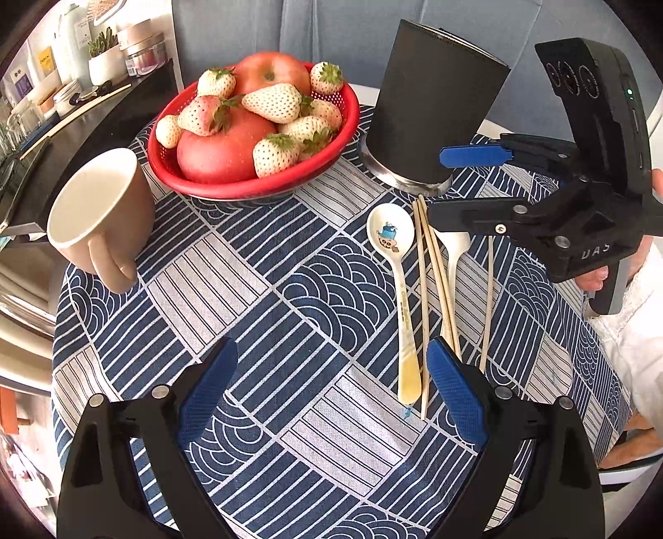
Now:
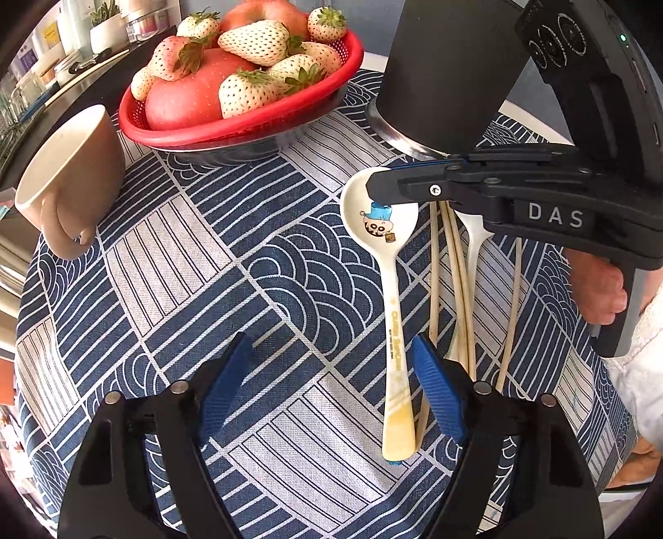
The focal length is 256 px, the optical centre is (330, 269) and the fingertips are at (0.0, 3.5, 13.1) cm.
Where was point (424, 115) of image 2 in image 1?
[410, 155]
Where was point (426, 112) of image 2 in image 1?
[411, 153]
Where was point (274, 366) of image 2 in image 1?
[312, 364]
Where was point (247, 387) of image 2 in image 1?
[292, 382]
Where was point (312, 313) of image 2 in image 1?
[336, 322]
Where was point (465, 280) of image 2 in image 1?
[447, 287]
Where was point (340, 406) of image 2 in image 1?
[363, 389]
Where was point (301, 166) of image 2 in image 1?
[312, 205]
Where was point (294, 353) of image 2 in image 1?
[326, 353]
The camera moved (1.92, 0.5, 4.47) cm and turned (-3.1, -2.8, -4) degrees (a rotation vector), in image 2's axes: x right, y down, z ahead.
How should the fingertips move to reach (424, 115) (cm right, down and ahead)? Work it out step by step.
Match in image 1: (410, 155)
Lens distortion: too large to triangulate
Estimated depth ~ 15.9 cm
Right of the camera ~ 7.1 cm
Down from the camera ~ -11.8 cm
Offset = (right, down, depth) - fingertips = (7.1, -11.8, 15.9) - (0.0, 3.5, 13.1) = (7.1, -15.3, 2.8) cm
Would closing now pinch that exact spot? no
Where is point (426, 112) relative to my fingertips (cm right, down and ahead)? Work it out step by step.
Match in image 1: (411, 153)
Lens distortion: too large to triangulate
Estimated depth ~ 15.6 cm
Right of the camera ~ 7.2 cm
Down from the camera ~ -11.9 cm
Offset = (right, down, depth) - fingertips = (7.2, -11.9, 15.6) - (0.0, 3.5, 13.1) = (7.2, -15.4, 2.5) cm
Would closing now pinch that exact spot? no
